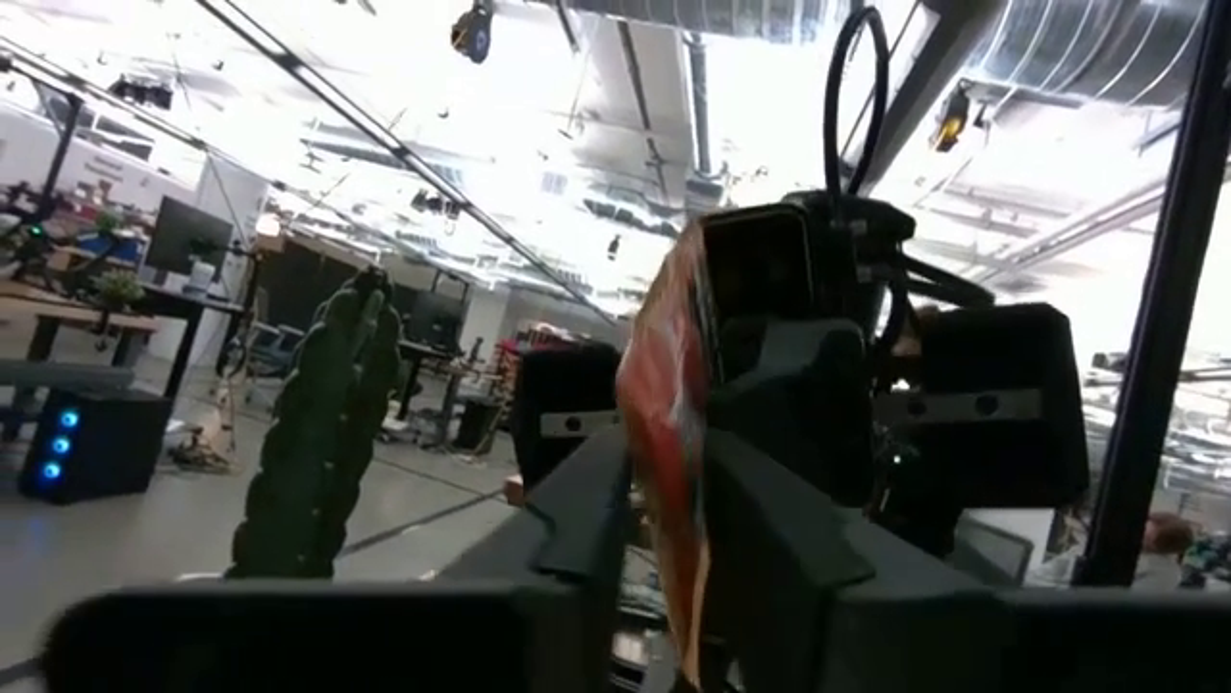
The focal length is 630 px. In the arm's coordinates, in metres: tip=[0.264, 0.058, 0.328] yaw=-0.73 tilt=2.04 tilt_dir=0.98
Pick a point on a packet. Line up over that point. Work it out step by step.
Packet: pixel (674, 387)
Going straight down, the gripper lands at: (677, 460)
Gap right in the picture: about -0.004 m
Gap up in the picture: about -0.013 m (as if seen from straight overhead; perspective puts the point's pixel above the landing spot)
Picture right, in the arm's axes = (cos(yaw), sin(yaw)) = (cos(-0.73), sin(-0.73)) = (0.745, -0.667)
Picture up, in the arm's axes = (-sin(yaw), cos(yaw)) = (0.667, 0.745)
Move = gap right * picture right + gap up * picture up = -0.004 * (0.745, -0.667) + (-0.013) * (0.667, 0.745) = (-0.012, -0.007) m
Goal = tip + move = (0.264, 0.058) + (-0.012, -0.007) = (0.252, 0.051) m
Length of the move = sqrt((-0.012)^2 + (-0.007)^2) = 0.014 m
Already lined up (within 0.02 m)? 0.014 < 0.02, so yes
